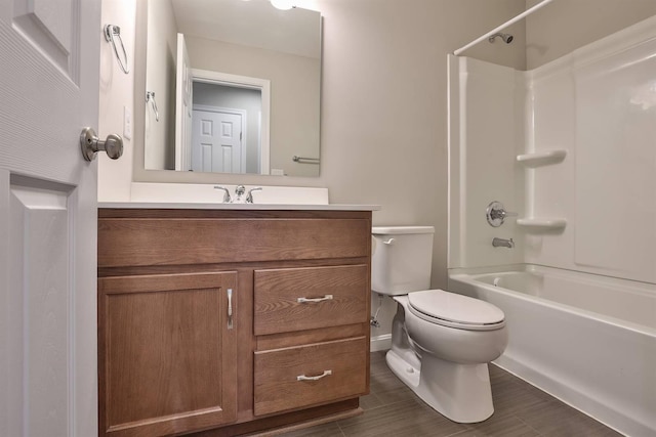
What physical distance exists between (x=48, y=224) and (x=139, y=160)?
116cm

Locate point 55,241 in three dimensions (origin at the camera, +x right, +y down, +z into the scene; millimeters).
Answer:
(-415, 34, 483)

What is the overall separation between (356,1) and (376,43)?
253mm

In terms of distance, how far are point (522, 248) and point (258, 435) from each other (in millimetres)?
2117

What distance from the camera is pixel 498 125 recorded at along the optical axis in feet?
7.20

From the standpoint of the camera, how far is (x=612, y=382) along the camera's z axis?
1237 mm

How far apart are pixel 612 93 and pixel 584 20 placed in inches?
22.9

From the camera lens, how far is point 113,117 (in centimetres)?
117

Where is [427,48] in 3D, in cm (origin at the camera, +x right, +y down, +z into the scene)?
(64, -109, 202)

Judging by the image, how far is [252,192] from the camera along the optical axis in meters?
1.62

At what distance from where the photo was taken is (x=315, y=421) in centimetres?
122

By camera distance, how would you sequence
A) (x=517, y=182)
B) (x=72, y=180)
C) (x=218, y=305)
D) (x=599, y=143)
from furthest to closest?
(x=517, y=182) > (x=599, y=143) > (x=218, y=305) > (x=72, y=180)

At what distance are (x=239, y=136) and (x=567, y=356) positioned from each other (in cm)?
184

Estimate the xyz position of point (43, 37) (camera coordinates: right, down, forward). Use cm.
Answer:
(-39, -25, 44)

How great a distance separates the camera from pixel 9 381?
1.19 ft

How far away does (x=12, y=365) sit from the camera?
0.37 m

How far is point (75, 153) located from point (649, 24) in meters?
2.59

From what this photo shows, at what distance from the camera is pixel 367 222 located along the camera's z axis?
125cm

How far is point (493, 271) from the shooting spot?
2186 mm

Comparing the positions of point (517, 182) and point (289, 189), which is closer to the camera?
point (289, 189)

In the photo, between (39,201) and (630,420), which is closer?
(39,201)

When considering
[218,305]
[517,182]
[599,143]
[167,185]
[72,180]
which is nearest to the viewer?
[72,180]
